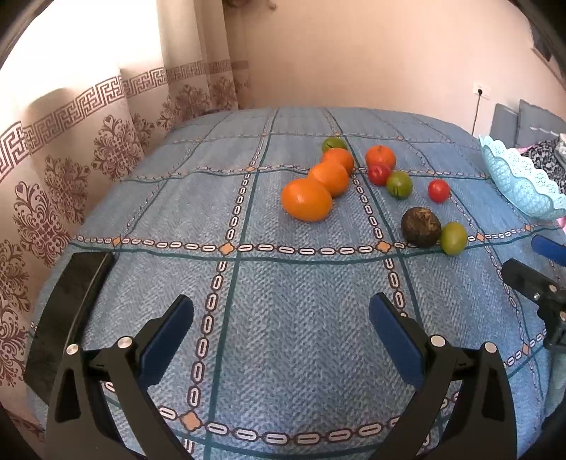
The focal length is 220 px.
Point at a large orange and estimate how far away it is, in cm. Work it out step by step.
Pixel: (305, 198)
Endpoints: (282, 190), (330, 208)
Size in the image = sqrt((330 - 282)**2 + (208 - 190)**2) = 51 px
Real size ~ 4.3 cm
Distance = focal length * real size / size in the image = 220 * 4.3 / 51 = 18.5 cm
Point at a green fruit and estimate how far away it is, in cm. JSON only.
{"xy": [452, 235], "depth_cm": 14.0}
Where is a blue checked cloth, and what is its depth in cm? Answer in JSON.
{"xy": [282, 368], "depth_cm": 10.5}
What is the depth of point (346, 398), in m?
0.089
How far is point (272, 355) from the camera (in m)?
0.111
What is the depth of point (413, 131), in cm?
36.7
